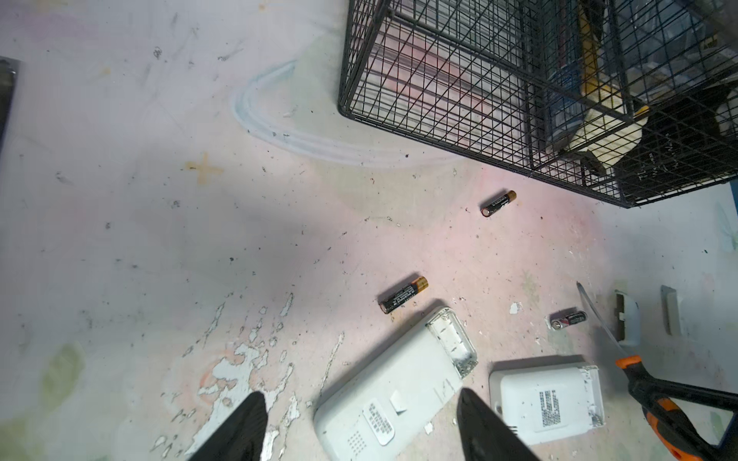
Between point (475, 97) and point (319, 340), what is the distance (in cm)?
27.9

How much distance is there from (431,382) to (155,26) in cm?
31.7

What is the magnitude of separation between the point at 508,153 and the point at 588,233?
0.462 ft

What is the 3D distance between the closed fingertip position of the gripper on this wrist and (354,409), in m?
0.094

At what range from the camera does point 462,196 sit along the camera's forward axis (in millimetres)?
254

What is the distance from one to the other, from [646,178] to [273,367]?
0.444 metres

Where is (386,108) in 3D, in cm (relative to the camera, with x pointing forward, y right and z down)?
(23.8, 2.5, -12.3)

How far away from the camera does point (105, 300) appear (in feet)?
0.499

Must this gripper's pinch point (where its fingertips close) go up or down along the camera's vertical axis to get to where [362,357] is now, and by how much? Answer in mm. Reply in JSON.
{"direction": "down", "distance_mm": 24}

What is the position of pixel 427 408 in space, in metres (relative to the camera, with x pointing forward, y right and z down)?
(0.190, 0.051, 0.108)

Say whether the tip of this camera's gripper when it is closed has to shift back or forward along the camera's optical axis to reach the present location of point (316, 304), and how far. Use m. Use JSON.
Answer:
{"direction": "forward", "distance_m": 0.097}

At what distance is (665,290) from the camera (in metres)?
0.341

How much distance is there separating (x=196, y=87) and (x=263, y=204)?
9.4 centimetres

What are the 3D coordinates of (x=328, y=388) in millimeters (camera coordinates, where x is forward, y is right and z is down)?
(185, -22, 91)

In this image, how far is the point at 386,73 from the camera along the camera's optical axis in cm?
24.6

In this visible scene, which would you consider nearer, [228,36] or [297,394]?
[297,394]

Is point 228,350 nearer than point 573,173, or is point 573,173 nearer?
point 228,350

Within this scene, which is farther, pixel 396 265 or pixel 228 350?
pixel 396 265

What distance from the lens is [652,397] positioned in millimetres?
216

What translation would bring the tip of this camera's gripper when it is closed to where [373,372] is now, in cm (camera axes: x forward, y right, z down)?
(9.1, 1.1, 3.0)

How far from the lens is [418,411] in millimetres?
188

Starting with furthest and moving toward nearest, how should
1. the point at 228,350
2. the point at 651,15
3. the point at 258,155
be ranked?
the point at 651,15 > the point at 258,155 > the point at 228,350

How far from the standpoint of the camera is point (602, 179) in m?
0.321

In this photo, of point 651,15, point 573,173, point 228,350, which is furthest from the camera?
point 573,173

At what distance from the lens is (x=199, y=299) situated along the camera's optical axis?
0.550ft

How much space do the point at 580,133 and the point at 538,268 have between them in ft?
0.418

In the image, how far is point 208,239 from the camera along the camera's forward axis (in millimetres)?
175
